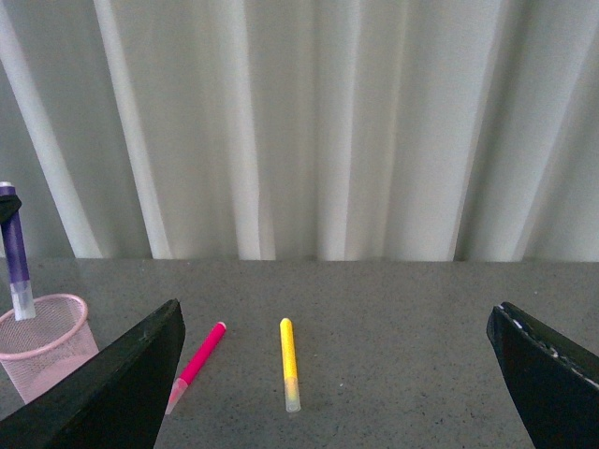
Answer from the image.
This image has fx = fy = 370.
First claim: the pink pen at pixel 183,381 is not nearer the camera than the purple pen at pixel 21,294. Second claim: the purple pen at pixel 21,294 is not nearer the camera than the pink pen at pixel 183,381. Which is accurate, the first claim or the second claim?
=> the first claim
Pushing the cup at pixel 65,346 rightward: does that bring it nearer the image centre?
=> yes
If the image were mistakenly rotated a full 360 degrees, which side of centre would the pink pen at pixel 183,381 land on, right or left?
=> left
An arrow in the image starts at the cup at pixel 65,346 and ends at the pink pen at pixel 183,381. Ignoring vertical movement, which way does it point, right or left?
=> right
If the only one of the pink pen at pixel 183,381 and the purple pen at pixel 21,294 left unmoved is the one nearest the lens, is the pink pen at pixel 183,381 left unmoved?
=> no
